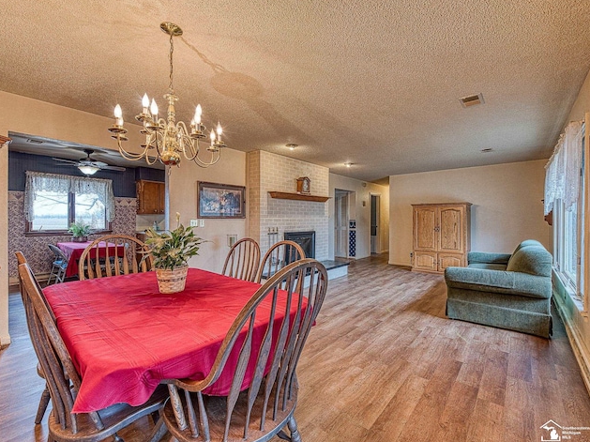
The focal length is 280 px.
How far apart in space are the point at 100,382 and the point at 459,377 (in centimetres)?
233

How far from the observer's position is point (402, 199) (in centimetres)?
722

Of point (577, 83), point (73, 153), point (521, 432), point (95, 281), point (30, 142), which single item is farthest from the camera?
point (73, 153)

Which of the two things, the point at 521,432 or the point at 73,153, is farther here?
the point at 73,153

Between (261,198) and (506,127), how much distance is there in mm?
3518

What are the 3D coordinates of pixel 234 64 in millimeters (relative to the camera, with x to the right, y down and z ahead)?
(-451, -1176, 2110)

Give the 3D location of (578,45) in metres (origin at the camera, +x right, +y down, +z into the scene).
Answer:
(1.87, -1.16, 1.85)

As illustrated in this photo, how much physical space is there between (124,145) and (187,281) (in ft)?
7.67

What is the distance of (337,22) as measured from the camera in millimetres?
1652

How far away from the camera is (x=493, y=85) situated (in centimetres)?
242

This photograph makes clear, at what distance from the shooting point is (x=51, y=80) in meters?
2.34

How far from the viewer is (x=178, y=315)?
1349mm

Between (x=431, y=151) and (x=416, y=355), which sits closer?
(x=416, y=355)

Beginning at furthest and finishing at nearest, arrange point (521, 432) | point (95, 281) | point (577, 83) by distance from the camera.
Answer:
point (577, 83), point (95, 281), point (521, 432)

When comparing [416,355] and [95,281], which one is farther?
[416,355]

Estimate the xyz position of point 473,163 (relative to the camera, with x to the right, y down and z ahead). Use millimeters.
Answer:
(3667, -1177, 5782)

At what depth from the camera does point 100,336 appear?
1.12 metres

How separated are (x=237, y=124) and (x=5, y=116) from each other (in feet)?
7.03

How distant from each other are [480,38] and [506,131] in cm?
247

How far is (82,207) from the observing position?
571 centimetres

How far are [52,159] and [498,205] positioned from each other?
8792 millimetres

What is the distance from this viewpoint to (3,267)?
8.65 ft

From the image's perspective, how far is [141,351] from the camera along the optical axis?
100cm
